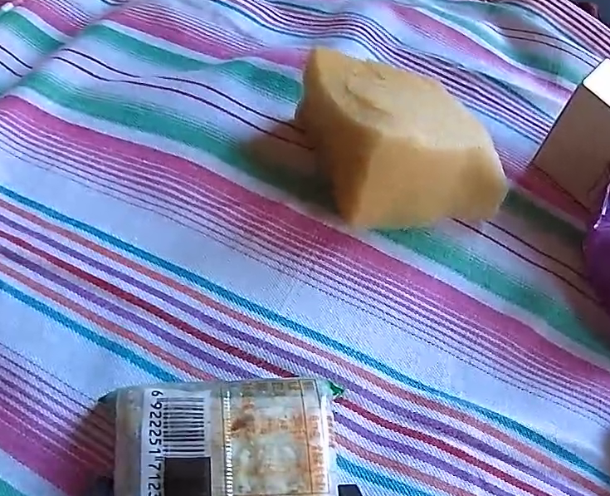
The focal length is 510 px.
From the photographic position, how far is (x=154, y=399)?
4.15 inches

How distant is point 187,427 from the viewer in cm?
10.2

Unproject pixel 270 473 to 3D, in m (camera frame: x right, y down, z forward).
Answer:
(-0.006, 0.046, 0.098)

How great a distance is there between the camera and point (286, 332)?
0.483 feet

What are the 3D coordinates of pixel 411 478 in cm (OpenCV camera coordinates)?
(3.0, 6.0, 12.6)

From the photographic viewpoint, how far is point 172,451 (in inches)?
3.87

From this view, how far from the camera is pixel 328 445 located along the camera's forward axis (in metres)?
0.103

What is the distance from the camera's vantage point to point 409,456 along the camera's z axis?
0.424 ft

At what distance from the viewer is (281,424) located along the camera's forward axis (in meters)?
0.104

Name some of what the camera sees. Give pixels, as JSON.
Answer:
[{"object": "striped counter", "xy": [27, 246]}]

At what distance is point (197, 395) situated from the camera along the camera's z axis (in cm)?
10.6

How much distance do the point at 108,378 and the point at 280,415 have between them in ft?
0.194
